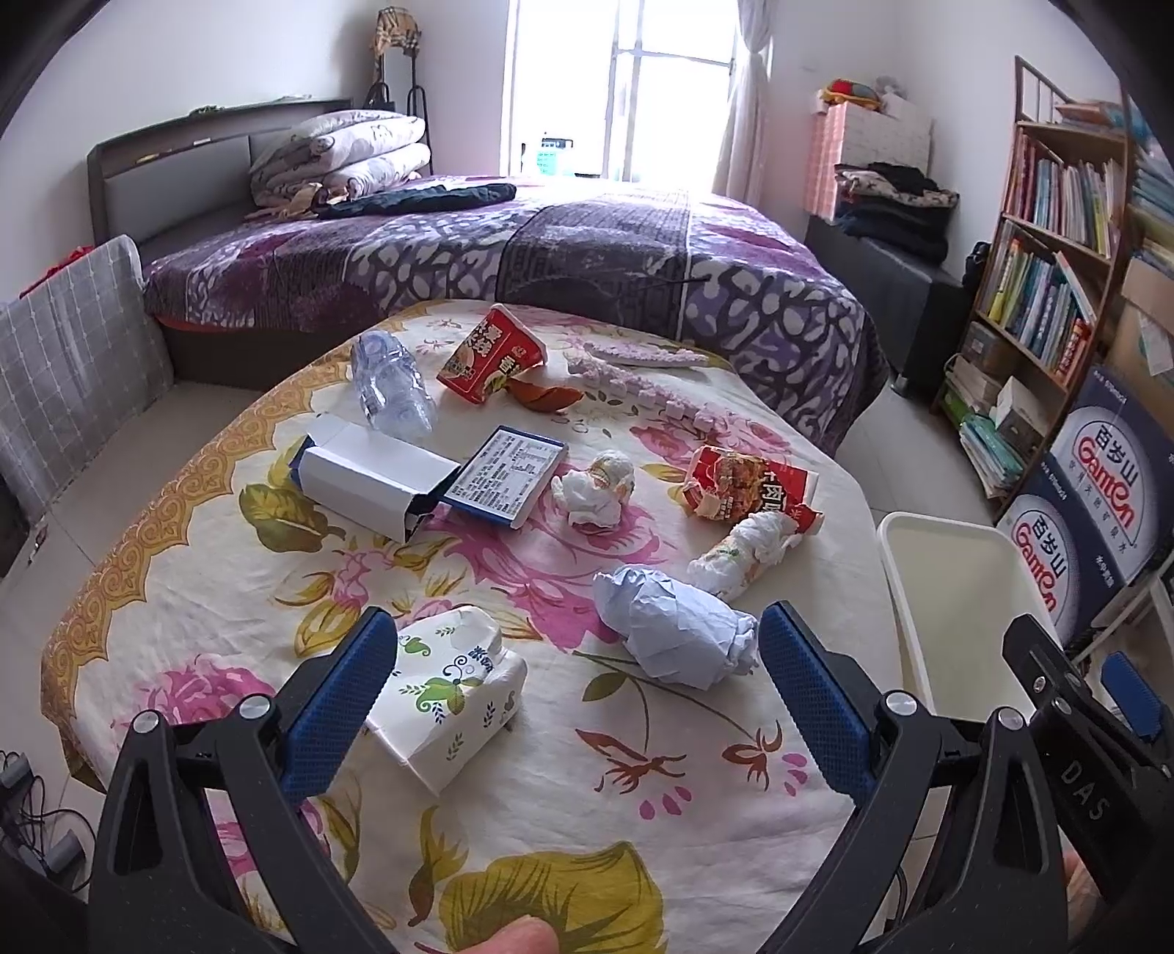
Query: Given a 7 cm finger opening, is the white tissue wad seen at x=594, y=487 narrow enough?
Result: Yes.
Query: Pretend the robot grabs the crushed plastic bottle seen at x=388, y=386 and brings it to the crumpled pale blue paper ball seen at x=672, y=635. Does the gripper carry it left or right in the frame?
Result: Right.
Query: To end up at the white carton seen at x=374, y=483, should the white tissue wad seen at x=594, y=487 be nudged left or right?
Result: Left.
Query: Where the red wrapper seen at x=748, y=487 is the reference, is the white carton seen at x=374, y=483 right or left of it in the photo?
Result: Left.
